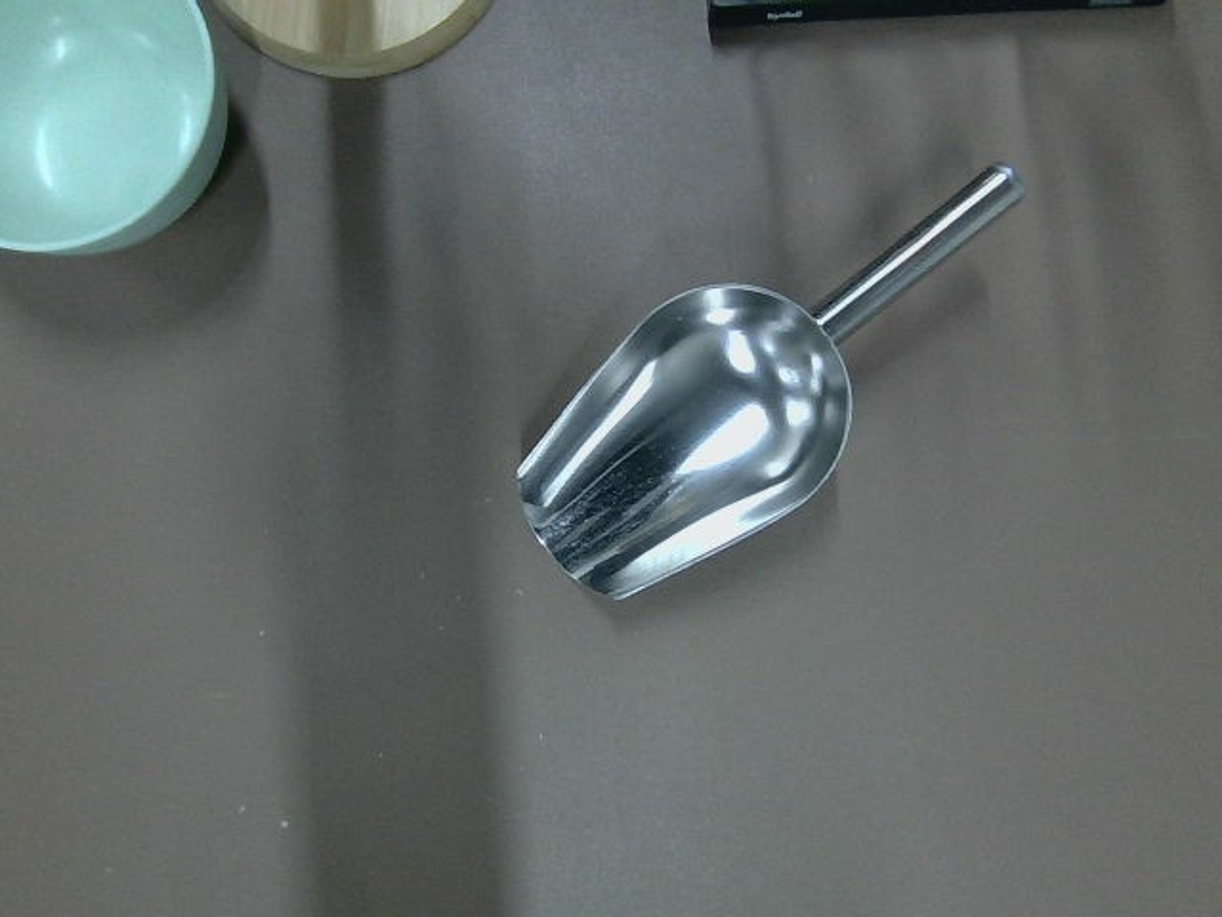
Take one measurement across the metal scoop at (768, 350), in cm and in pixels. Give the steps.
Physical span ~ 8.0 cm
Edges: (706, 287), (847, 429)
Apparent span = sqrt((847 - 706)**2 + (429 - 287)**2) = 200 px
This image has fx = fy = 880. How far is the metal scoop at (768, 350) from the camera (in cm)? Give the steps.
Distance = focal length * physical span / apparent span = 880 * 8.0 / 200 = 35.2 cm
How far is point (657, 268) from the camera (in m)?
0.397
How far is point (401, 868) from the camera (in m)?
0.382
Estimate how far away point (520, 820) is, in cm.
38.3
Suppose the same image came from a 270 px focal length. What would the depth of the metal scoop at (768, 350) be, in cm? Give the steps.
Distance = focal length * physical span / apparent span = 270 * 8.0 / 200 = 10.8 cm
